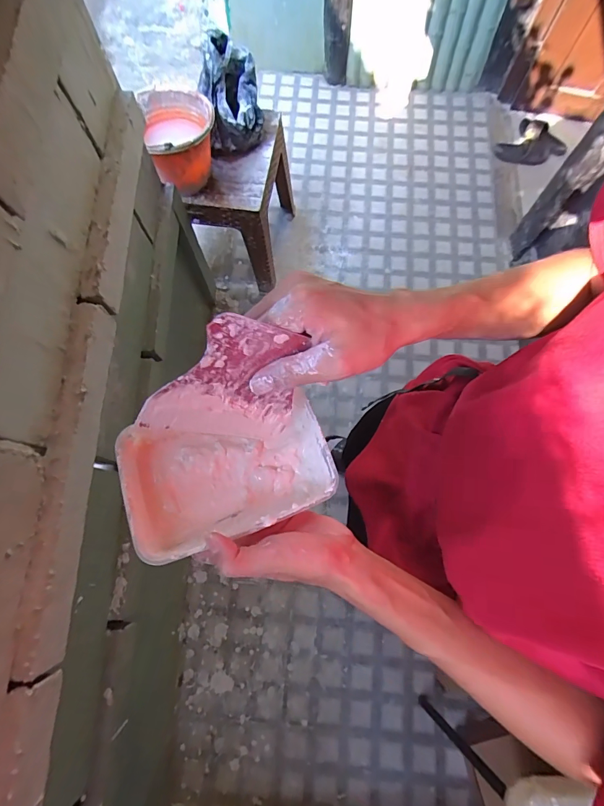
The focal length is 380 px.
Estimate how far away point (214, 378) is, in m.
0.275
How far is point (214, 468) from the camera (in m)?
0.310
